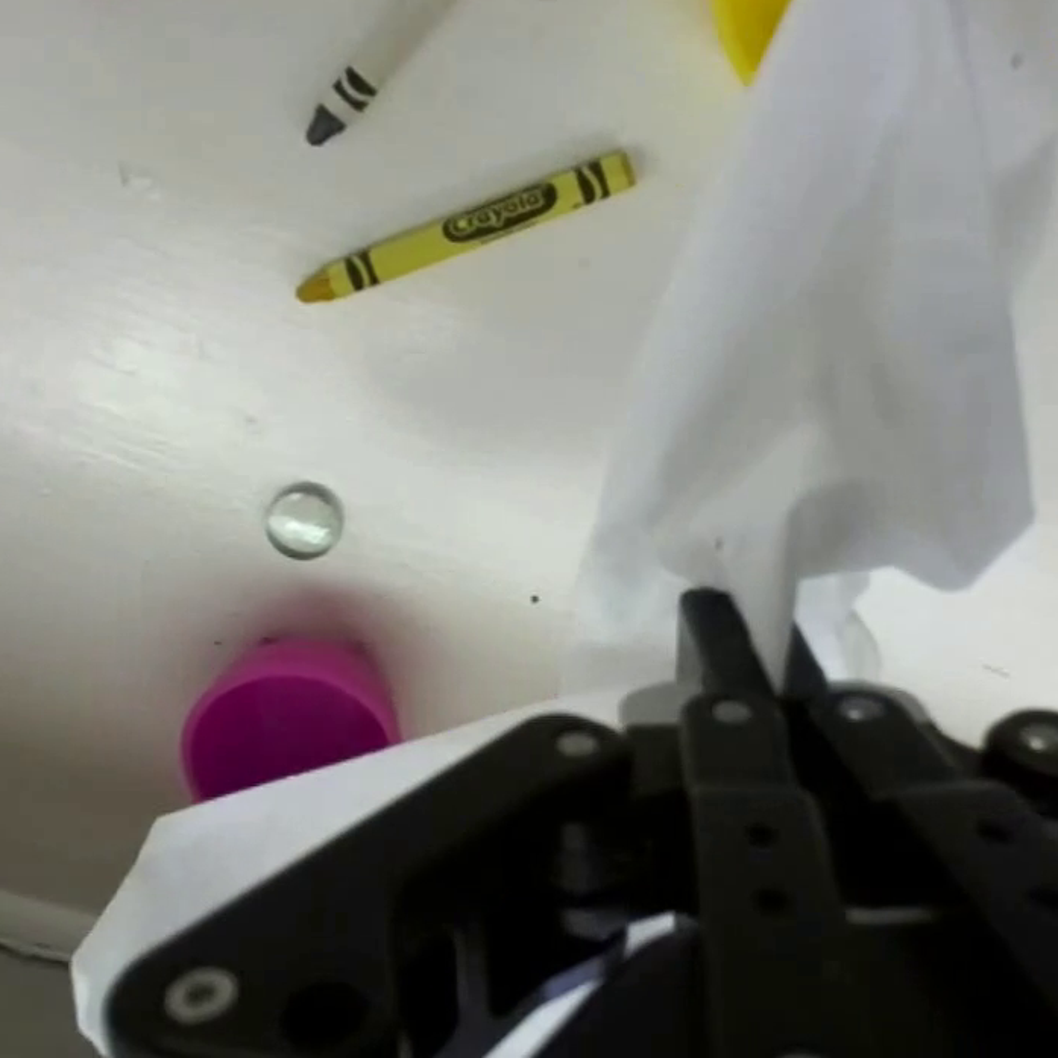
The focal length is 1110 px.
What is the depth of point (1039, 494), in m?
0.312
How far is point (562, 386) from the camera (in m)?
0.297
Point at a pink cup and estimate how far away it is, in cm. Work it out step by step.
Location: (290, 714)
Edges: (183, 737), (383, 679)
Span in the image = sqrt((383 - 183)**2 + (737 - 679)**2) = 208 px
Actual span ~ 5.5 cm
Depth = focal length * actual span / span in the image = 1110 * 5.5 / 208 = 29.4 cm
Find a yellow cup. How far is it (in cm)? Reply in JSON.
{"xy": [743, 20], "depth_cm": 23.8}
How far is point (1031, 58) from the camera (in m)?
0.267
